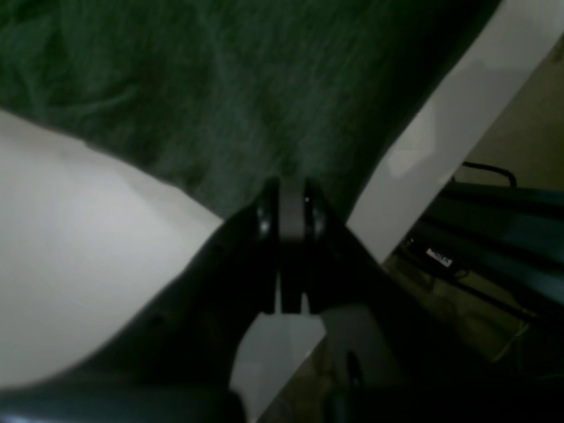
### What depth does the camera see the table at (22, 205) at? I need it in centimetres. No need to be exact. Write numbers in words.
thirteen centimetres

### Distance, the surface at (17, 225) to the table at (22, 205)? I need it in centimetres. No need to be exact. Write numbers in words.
one centimetre

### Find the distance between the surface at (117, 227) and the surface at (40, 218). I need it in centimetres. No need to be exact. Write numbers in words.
three centimetres

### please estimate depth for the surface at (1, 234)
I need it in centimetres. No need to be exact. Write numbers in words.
thirteen centimetres

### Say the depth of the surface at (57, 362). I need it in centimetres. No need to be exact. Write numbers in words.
fourteen centimetres

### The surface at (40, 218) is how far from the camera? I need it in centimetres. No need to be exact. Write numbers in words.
thirteen centimetres

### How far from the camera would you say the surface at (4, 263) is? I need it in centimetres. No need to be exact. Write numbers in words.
fourteen centimetres

